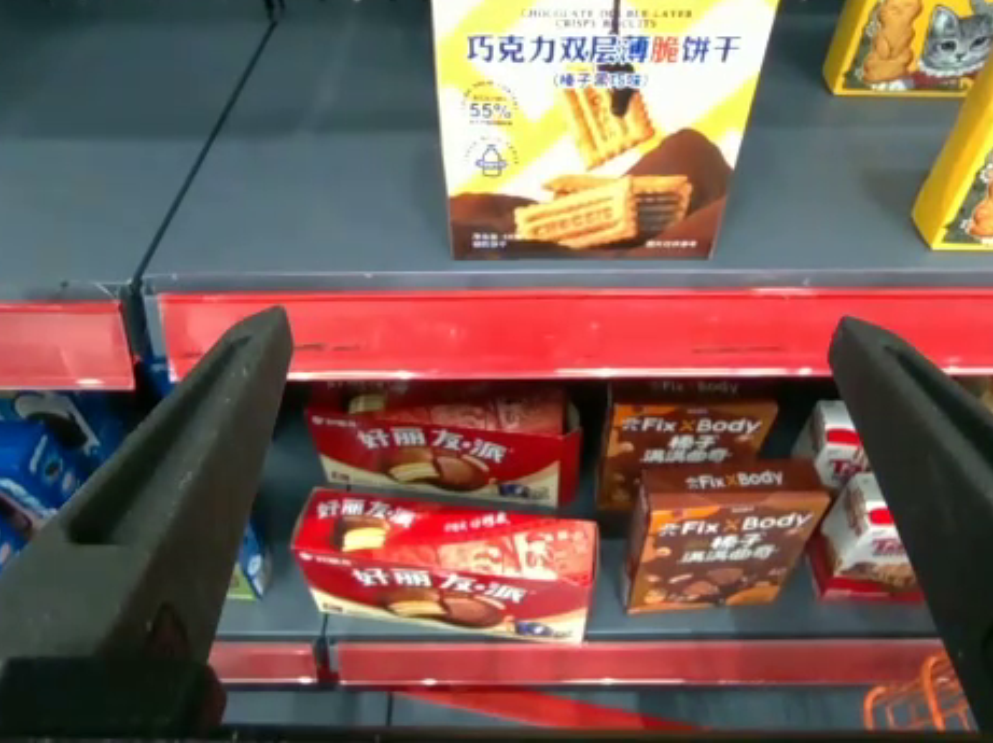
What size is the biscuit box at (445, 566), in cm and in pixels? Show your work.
Physical size: about 22.3 cm
Edges: (291, 547), (590, 584)
Size in the image = sqrt((590 - 291)^2 + (584 - 547)^2) = 301 px
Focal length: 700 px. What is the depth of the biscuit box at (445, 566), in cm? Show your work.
Distance from the camera = focal length * physical size / size in the image = 700 * 22.3 / 301 = 51.9 cm
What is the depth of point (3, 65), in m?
0.425
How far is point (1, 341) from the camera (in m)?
0.294
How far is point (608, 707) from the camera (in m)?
0.598
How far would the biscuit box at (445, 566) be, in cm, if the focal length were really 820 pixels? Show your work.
Distance from the camera = focal length * physical size / size in the image = 820 * 22.3 / 301 = 60.8 cm
